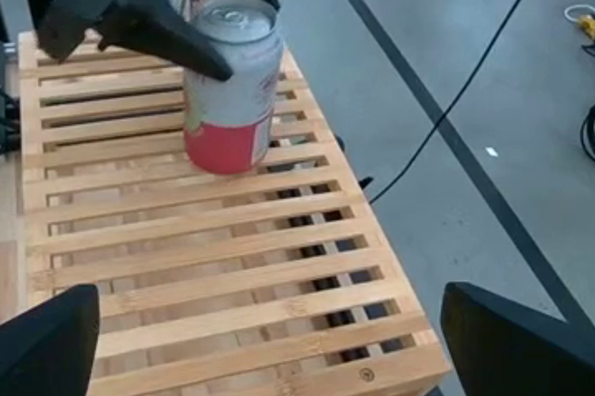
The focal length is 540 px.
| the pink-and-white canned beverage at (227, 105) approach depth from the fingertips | 26.8cm |
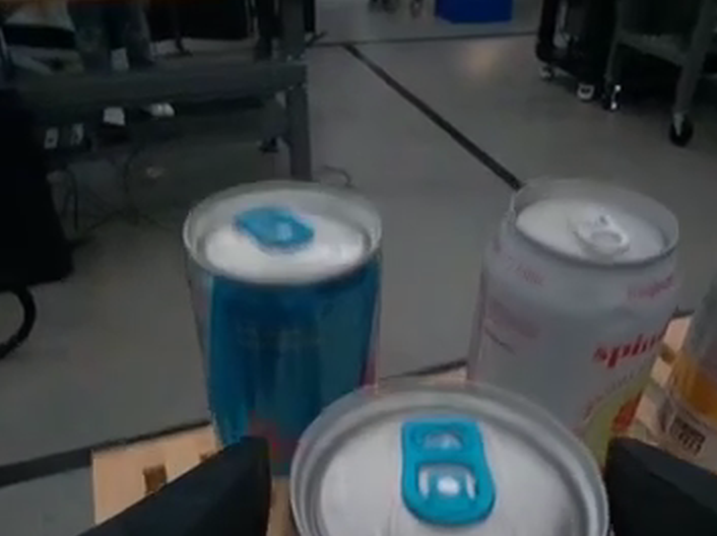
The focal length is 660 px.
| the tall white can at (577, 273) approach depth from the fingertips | 9.4cm |
